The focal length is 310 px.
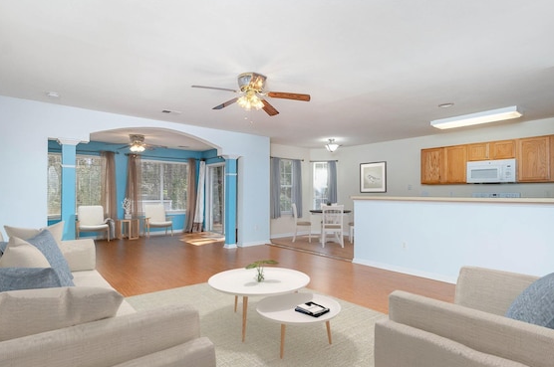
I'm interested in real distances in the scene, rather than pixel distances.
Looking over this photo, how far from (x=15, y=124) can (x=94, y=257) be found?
2.71 metres

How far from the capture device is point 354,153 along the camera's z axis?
27.8ft

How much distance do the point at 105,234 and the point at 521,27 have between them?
28.8 ft

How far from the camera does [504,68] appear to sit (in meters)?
3.21

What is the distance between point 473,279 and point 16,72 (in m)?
4.63

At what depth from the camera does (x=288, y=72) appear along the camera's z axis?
3311 millimetres

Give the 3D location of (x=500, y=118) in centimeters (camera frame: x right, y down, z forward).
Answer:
(348, -101, 487)

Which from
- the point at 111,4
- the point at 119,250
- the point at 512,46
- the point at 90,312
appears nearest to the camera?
the point at 90,312

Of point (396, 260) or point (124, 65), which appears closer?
point (124, 65)

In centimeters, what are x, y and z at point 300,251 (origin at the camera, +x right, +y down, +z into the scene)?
(48, 137, 635)

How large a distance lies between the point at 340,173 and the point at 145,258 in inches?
214

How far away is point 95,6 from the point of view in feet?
7.11

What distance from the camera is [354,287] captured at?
3889mm

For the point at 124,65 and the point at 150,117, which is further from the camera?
the point at 150,117

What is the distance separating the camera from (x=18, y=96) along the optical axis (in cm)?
435

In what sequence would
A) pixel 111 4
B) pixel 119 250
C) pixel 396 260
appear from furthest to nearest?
pixel 119 250
pixel 396 260
pixel 111 4

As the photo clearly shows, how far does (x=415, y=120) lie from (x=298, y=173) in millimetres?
3759

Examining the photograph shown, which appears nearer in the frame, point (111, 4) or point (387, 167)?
point (111, 4)

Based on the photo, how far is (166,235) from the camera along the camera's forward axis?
8.81 m

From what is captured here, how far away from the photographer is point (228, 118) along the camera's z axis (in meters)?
5.47

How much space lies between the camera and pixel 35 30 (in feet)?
8.25

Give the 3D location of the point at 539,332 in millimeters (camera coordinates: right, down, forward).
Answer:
(943, 537, 1111)

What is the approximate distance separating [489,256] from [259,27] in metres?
3.84
